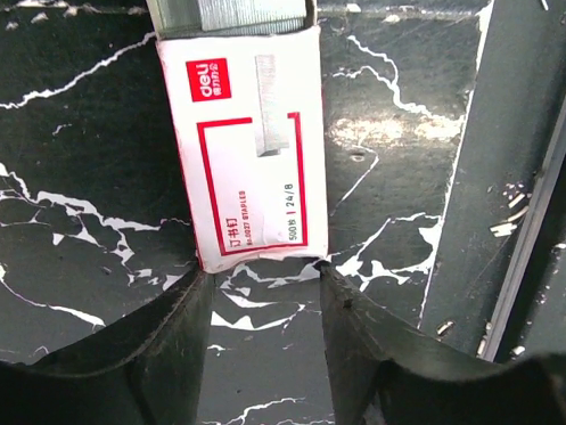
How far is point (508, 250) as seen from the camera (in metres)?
0.178

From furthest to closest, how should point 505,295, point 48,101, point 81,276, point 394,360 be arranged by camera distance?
point 505,295 > point 81,276 > point 48,101 > point 394,360

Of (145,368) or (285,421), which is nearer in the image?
(145,368)

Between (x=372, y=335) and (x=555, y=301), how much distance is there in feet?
0.388

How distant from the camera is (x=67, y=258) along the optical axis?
0.143 meters

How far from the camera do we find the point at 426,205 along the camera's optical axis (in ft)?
0.477

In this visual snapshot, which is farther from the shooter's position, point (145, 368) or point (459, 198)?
point (459, 198)

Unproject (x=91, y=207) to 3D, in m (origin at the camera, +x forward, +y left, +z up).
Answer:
(0.135, 0.059, 0.001)

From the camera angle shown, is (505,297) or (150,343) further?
(505,297)

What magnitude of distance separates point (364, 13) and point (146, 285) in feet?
0.355

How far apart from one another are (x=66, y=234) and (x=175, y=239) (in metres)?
0.034

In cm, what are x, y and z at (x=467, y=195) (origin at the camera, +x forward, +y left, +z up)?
(16.4, -6.8, 0.6)

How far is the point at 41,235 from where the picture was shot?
0.138 meters

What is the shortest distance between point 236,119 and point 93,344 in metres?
0.063

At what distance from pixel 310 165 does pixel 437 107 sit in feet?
0.137

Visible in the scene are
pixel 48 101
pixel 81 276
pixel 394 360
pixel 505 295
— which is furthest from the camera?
pixel 505 295

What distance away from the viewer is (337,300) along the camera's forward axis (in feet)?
0.392

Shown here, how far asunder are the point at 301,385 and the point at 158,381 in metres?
0.111

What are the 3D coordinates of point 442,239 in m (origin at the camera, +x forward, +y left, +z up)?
(0.173, -0.061, -0.011)

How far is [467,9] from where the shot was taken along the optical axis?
118 mm

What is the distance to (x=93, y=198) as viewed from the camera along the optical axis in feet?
0.438

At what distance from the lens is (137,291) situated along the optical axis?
0.497 feet

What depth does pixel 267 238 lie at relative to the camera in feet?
0.440
